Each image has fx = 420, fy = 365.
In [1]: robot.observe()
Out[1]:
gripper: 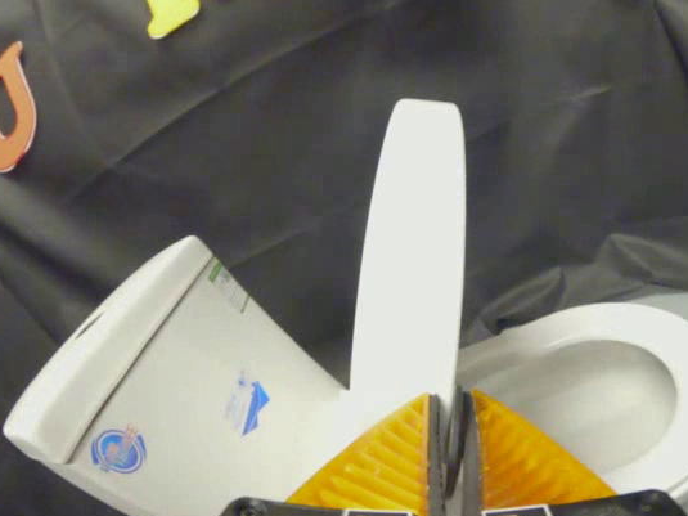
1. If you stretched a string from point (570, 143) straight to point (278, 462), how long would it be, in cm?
Roughly 95.5 cm.
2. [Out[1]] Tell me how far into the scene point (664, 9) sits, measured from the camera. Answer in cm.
That's 50.6 cm.
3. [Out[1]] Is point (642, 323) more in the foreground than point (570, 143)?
yes
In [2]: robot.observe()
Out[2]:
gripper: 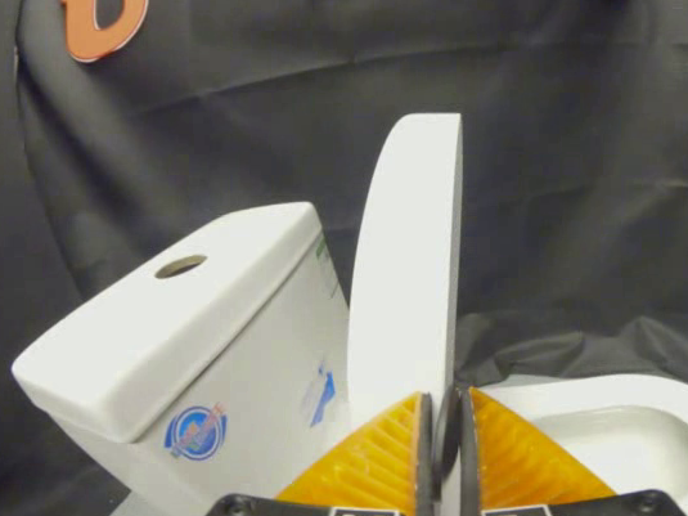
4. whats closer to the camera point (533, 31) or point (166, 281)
Point (166, 281) is nearer the lens.
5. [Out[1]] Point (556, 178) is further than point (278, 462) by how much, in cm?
51.2 cm more distance.
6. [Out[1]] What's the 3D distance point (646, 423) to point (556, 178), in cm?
I'd say 76.3 cm.
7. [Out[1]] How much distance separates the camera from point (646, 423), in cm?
The camera is 33.3 cm from point (646, 423).
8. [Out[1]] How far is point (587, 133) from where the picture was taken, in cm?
Around 82.0 cm.
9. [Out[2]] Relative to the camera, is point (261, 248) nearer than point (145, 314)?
no
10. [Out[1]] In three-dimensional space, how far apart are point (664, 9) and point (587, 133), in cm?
~41.1 cm
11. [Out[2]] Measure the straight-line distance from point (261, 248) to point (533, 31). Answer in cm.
Best guess: 75.7 cm.
